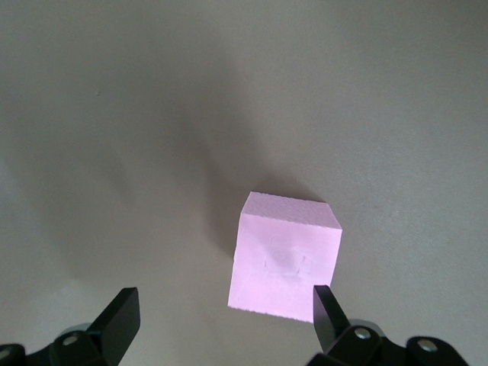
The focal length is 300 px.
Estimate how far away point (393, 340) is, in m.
0.238
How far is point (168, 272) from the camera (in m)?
0.251
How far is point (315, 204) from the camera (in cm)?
21.4
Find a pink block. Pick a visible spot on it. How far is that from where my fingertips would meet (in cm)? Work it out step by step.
Where the fingertips would meet: pixel (226, 291), depth ~ 16.4 cm
Pink block: pixel (288, 236), depth ~ 17.0 cm
Forward = object depth - fingertip depth = 17.0 - 16.4 = 0.6 cm
Right of the fingertips ~ 3.5 cm
Down from the fingertips ~ -2.9 cm
Total distance = sqrt(forward**2 + right**2 + down**2) = sqrt(0.6**2 + 3.5**2 + (-2.9)**2) = 4.6 cm
